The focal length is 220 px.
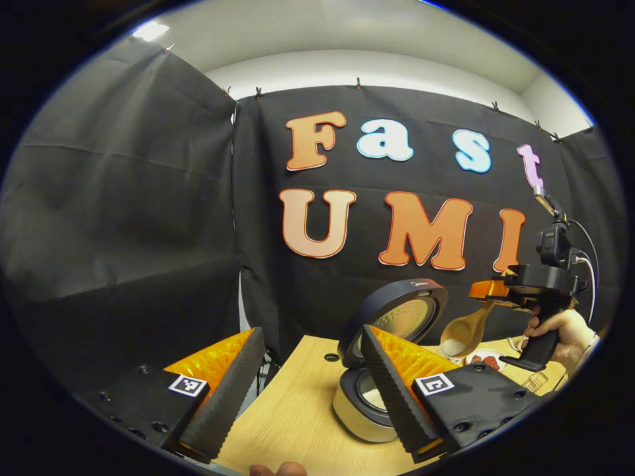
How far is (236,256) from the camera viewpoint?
0.938 metres

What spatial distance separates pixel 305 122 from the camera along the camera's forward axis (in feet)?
2.722

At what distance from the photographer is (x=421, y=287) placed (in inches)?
12.31

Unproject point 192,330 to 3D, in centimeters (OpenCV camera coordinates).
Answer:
(-46.8, 39.3, 62.1)

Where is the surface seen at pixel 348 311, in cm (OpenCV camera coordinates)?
(13.1, 34.7, 83.2)

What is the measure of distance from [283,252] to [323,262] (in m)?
0.199

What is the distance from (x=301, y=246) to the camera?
2.871 ft

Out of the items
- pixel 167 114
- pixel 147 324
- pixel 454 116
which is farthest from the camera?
pixel 454 116

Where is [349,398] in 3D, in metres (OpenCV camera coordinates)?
(0.064, 0.337, 0.279)

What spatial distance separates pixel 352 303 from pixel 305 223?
0.418m

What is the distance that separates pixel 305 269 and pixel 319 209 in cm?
29.2

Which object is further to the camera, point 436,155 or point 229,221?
point 229,221

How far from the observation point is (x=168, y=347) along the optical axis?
49.2 centimetres

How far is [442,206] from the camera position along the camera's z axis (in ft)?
2.278

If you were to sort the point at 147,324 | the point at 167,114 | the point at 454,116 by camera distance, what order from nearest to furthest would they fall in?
1. the point at 147,324
2. the point at 167,114
3. the point at 454,116

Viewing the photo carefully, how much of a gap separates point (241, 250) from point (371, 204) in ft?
2.058

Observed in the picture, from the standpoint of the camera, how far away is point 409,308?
35.4 centimetres

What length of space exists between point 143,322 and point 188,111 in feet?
2.879

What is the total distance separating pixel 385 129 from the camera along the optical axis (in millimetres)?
750

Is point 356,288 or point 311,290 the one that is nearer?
point 356,288

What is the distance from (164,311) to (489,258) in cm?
122.0

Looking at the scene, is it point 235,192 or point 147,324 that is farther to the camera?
point 235,192

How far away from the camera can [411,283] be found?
0.323m
